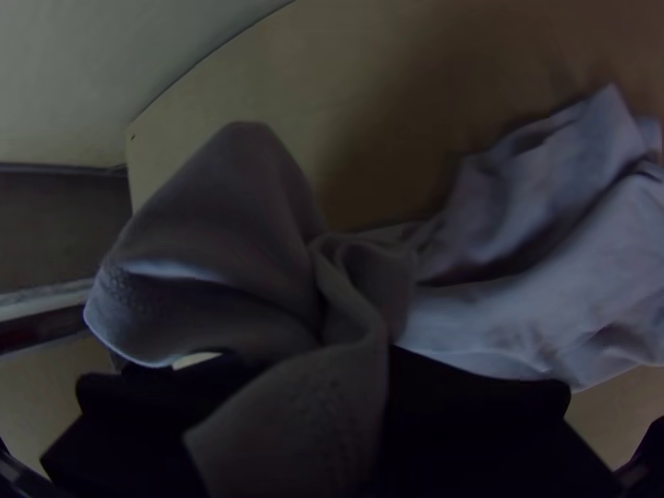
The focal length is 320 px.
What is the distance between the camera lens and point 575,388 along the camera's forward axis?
168 mm

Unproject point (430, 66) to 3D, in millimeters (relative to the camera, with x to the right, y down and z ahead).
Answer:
(83, -154, 228)

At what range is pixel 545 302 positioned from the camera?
0.175m

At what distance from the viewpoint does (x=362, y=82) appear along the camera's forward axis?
0.823 ft

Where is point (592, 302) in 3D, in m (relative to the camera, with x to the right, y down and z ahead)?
(0.179, 0.036, 0.162)

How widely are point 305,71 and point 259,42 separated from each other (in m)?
0.079

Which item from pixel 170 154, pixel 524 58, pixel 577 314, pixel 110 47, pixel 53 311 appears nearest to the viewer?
pixel 577 314

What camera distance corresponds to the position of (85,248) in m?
0.466

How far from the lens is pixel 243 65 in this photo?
0.297m

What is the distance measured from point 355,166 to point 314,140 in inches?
1.79

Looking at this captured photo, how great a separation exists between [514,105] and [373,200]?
14.4 cm

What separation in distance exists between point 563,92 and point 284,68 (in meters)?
0.259

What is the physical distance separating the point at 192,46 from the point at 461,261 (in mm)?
374

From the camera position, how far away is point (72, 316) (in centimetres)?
68.1

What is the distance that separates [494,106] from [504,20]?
0.320 feet

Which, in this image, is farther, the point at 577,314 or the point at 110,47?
the point at 110,47

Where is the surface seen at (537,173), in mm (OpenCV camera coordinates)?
(140, -51, 180)

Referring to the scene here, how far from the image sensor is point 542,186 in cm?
17.8

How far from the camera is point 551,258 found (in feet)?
0.564

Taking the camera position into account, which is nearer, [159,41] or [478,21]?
[478,21]

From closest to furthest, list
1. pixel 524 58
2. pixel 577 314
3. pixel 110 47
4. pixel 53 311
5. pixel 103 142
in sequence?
pixel 577 314 → pixel 524 58 → pixel 110 47 → pixel 103 142 → pixel 53 311

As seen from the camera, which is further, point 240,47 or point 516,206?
point 240,47

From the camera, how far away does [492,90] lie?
0.693ft
